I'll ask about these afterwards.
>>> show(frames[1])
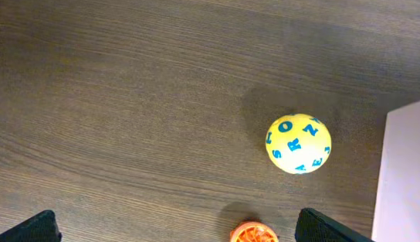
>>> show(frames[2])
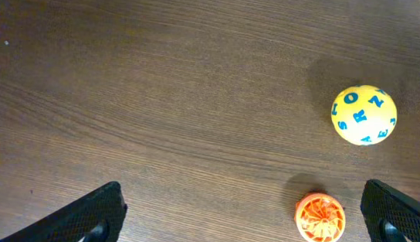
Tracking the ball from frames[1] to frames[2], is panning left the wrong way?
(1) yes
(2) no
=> (1)
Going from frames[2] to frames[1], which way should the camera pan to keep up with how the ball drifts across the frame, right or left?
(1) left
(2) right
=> (1)
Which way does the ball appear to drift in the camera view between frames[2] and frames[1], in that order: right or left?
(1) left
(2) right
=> (1)
